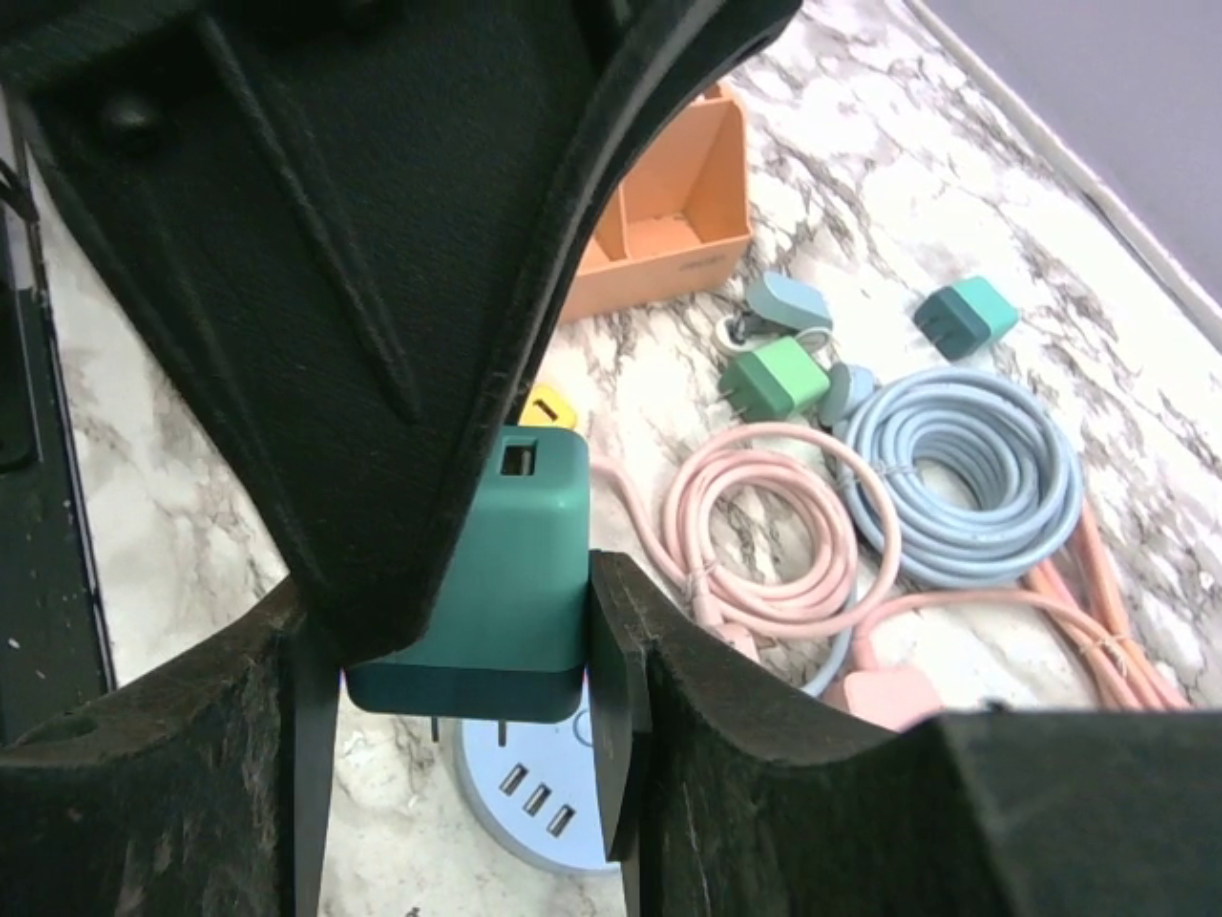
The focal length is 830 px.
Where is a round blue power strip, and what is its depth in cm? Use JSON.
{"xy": [527, 778], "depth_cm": 32.9}
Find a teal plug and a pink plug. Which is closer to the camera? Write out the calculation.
Teal plug: pixel (965, 316), depth ~ 49.9 cm
Pink plug: pixel (886, 696), depth ~ 37.0 cm
Depths: 37.0 < 49.9
Closer to the camera: pink plug
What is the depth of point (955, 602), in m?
0.429
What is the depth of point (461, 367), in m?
0.104
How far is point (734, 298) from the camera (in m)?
0.511
